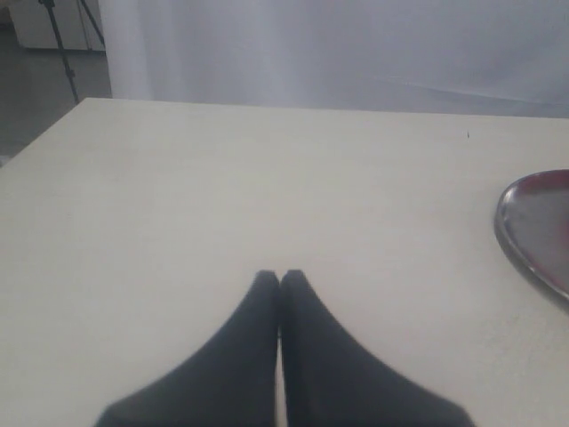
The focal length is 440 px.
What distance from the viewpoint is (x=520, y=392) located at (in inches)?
11.23

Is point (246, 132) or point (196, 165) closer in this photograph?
point (196, 165)

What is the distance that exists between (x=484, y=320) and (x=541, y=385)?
56 mm

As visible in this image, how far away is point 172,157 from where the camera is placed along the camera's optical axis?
54.0 centimetres

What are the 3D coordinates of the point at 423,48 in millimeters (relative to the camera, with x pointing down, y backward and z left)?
(-299, -906, -289)

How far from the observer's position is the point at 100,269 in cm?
37.7

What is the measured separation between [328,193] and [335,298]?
0.153 meters

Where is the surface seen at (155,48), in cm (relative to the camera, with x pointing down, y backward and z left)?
(-28.4, -86.2, 25.0)

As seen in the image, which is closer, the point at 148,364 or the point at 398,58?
the point at 148,364

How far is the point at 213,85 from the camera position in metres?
0.921

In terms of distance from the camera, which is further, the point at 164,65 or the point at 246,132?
the point at 164,65

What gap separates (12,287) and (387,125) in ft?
1.607

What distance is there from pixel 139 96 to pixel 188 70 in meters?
0.114

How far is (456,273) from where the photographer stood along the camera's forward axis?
1.233ft

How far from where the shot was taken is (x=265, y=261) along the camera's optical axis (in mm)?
387

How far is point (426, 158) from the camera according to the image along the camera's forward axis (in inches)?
21.49

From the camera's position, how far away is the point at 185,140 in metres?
0.581

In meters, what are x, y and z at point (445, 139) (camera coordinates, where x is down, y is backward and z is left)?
(-0.073, -0.593, -0.220)

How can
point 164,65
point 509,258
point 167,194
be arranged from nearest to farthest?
point 509,258 → point 167,194 → point 164,65

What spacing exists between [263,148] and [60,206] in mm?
242

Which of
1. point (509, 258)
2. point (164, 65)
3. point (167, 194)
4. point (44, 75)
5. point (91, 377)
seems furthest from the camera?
point (44, 75)

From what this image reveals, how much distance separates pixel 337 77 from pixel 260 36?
0.185 meters

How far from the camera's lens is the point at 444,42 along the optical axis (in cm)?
89.9
